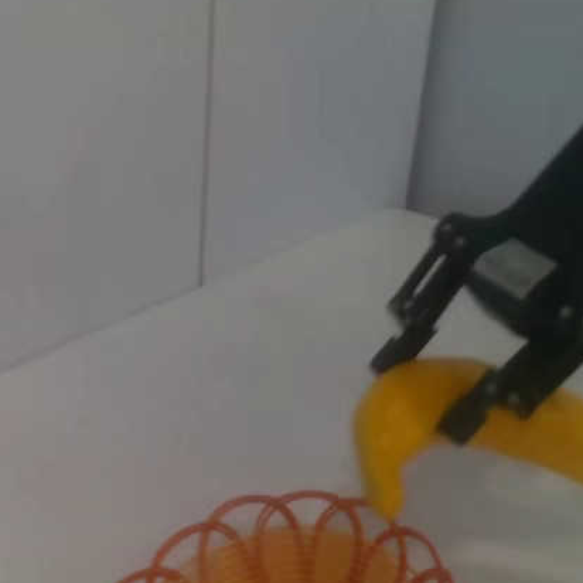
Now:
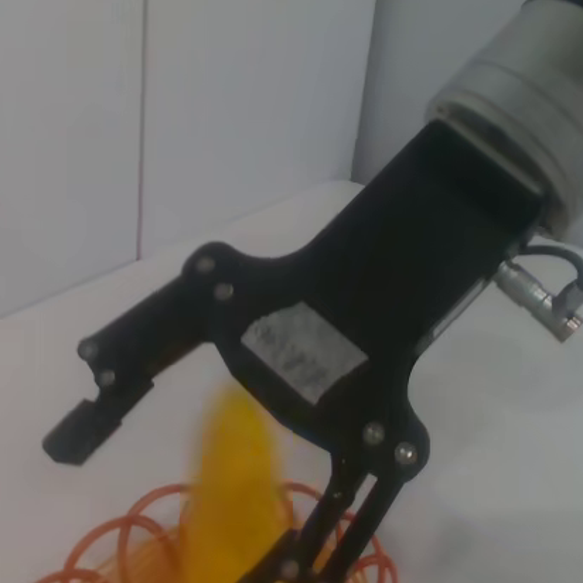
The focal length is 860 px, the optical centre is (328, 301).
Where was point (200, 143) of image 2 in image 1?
[263, 175]
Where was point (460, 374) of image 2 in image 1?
hidden
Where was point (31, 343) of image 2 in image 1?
[108, 363]
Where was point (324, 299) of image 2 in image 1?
moved
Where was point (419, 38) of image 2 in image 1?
[472, 71]
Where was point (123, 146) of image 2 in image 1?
[193, 179]
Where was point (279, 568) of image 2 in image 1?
moved
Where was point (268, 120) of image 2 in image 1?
[326, 152]
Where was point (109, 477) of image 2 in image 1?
[183, 488]
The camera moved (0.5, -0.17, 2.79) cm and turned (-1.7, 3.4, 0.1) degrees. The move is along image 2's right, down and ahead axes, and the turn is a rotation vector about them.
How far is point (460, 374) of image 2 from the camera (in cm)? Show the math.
Match in image 1: hidden, so can't triangulate
Estimated depth ≈ 59.2 cm
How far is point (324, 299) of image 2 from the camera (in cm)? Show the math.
Match in image 1: it moved, so can't triangulate
Estimated depth ≈ 24.6 cm
